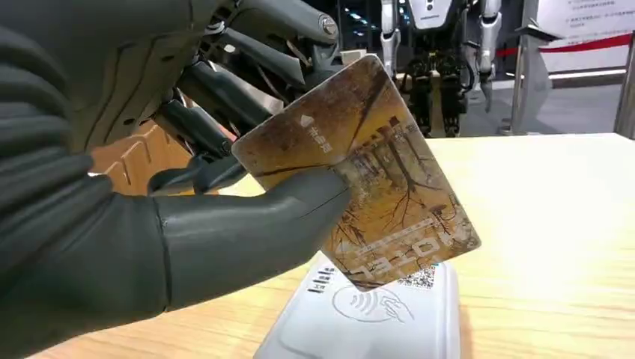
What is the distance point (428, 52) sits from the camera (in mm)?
1772

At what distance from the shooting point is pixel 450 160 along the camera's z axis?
451 mm

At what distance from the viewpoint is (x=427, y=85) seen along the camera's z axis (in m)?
1.83

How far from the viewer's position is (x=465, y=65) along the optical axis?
170.5 cm

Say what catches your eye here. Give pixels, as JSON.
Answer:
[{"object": "brown card", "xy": [366, 173]}, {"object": "white sensor", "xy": [374, 318]}]

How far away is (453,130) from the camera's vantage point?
1891mm

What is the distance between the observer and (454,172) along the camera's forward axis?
414mm

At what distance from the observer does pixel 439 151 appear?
1.603ft

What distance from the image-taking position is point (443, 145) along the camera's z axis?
0.51 metres
